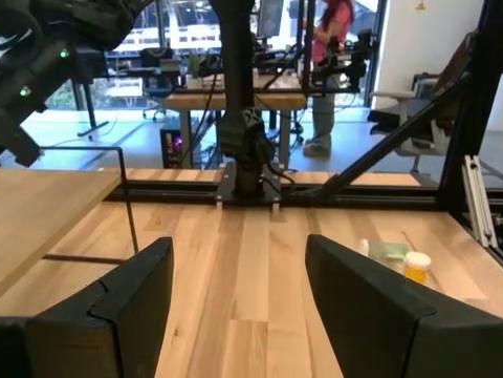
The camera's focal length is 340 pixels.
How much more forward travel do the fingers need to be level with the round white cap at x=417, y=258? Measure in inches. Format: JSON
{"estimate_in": 9.9}
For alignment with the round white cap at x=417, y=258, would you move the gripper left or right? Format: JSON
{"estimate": "right"}
